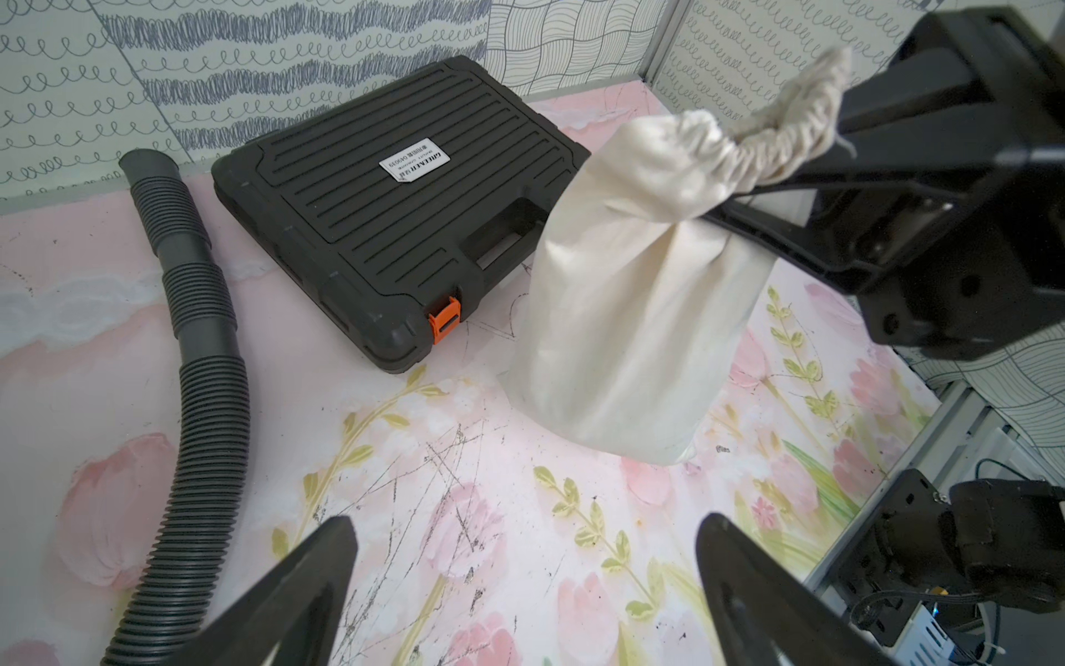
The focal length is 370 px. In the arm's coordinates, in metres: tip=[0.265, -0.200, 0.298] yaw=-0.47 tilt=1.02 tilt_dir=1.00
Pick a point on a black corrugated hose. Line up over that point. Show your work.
Black corrugated hose: at (172, 595)
Where the gripper would land: (472, 556)
Offset right in the picture ≈ -0.204 m
Offset up in the picture ≈ -0.023 m
Picture right, in the arm's axes = (cos(yaw), sin(yaw)) = (cos(-0.47), sin(-0.47)) = (0.892, -0.453)
Picture up, in the arm's axes = (-sin(yaw), cos(yaw)) = (0.453, 0.892)
Move = offset right × picture right + offset up × picture up = -0.204 × (0.892, -0.453) + (-0.023) × (0.453, 0.892) = (-0.192, 0.072) m
Goal = tip + move = (0.265, -0.200) + (-0.192, 0.072) = (0.073, -0.128) m
Length of the move = √((-0.192)² + 0.072²) = 0.205 m
Lined up to begin with (within 0.02 m)? 0.205 ≥ 0.02, so no
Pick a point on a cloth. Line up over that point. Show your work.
Cloth: at (649, 283)
Where the gripper would land: (472, 556)
Offset right in the picture ≈ 0.061 m
Offset up in the picture ≈ 0.096 m
Picture right, in the arm's axes = (cos(yaw), sin(yaw)) = (cos(-0.47), sin(-0.47)) = (0.892, -0.453)
Picture up, in the arm's axes = (-sin(yaw), cos(yaw)) = (0.453, 0.892)
Move = offset right × picture right + offset up × picture up = 0.061 × (0.892, -0.453) + 0.096 × (0.453, 0.892) = (0.098, 0.058) m
Goal = tip + move = (0.265, -0.200) + (0.098, 0.058) = (0.363, -0.142) m
Length of the move = √(0.098² + 0.058²) = 0.114 m
Lined up to begin with (within 0.02 m)? 0.114 ≥ 0.02, so no
